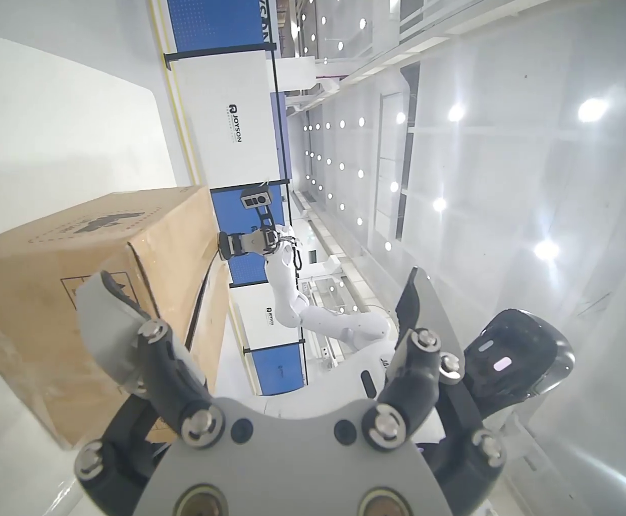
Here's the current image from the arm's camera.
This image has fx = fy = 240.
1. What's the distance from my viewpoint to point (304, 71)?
16.5 feet
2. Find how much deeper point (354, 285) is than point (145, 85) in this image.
16.7 feet
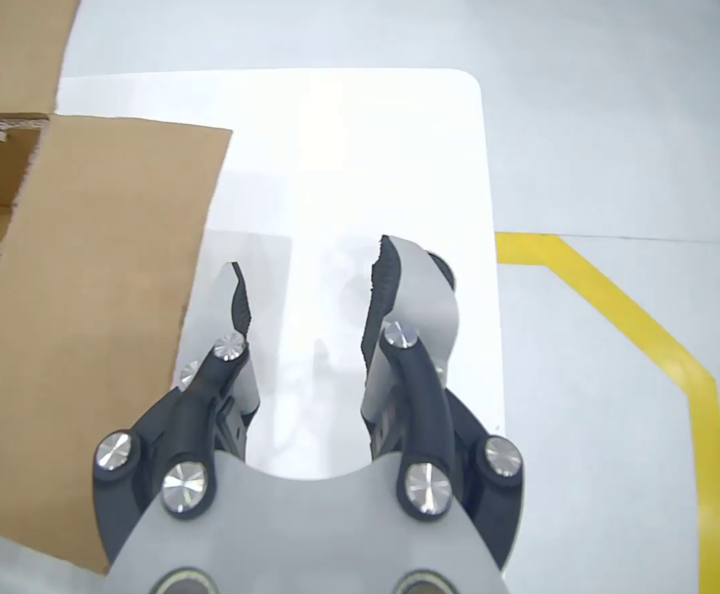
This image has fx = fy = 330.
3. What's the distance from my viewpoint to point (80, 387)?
0.5 feet
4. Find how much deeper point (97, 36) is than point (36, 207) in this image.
3.1 feet
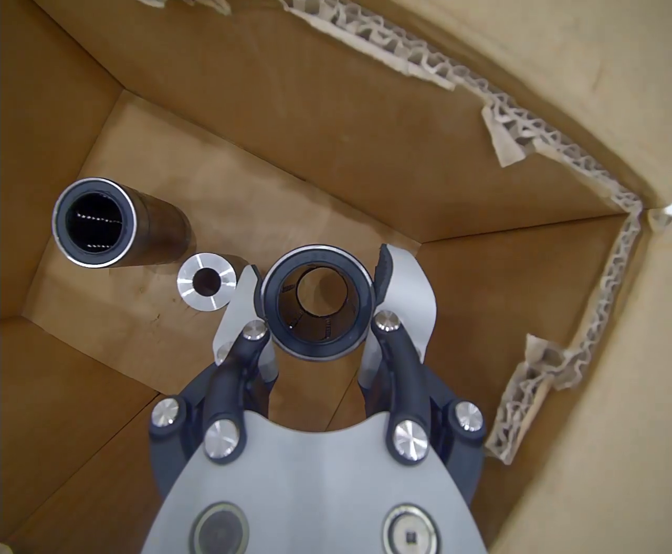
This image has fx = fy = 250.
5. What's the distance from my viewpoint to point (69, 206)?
0.4 feet
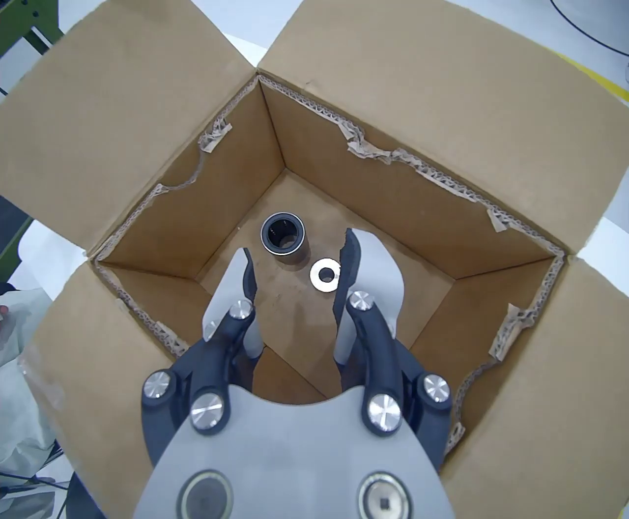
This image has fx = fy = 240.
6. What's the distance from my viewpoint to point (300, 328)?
1.0 feet
